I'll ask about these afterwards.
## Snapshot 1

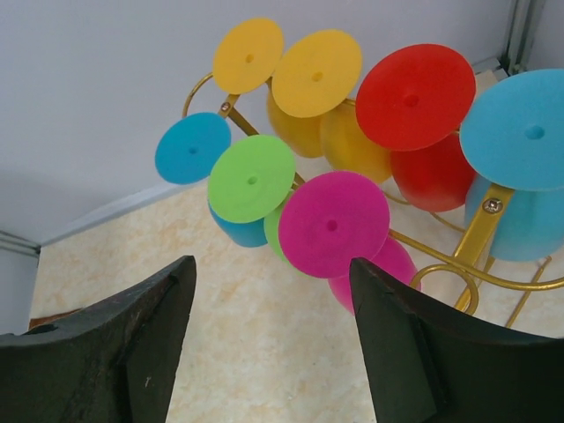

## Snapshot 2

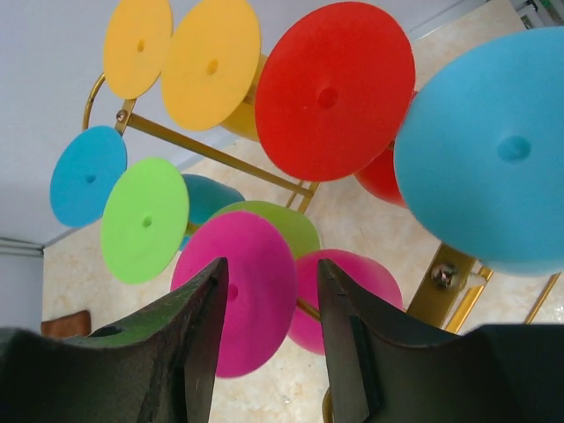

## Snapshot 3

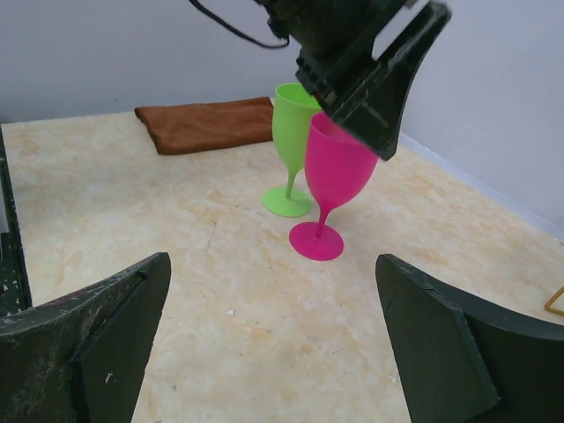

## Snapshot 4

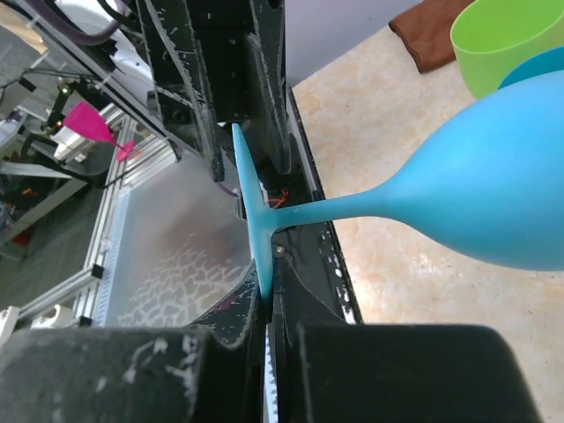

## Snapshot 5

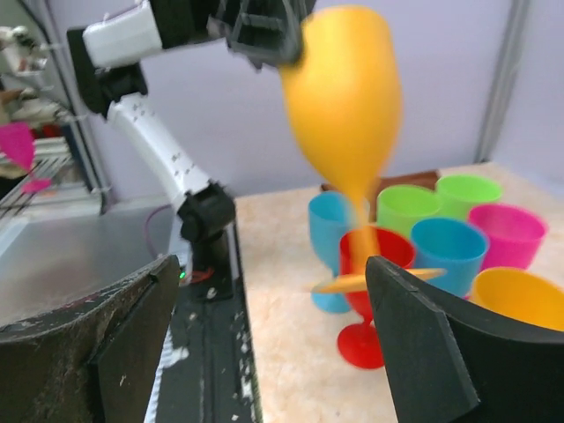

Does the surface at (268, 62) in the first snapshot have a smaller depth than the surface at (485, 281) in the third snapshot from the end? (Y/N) Y.
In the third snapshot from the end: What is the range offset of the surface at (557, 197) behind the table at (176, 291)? 8.5 in.
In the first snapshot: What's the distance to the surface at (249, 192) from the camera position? 10.3 in.
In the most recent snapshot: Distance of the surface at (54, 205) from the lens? 33.9 in.
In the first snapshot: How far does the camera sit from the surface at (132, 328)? 3.2 in.
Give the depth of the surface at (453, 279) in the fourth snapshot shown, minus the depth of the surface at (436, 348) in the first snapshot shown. 11.2 in.
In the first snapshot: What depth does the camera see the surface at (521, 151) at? 7.5 in.
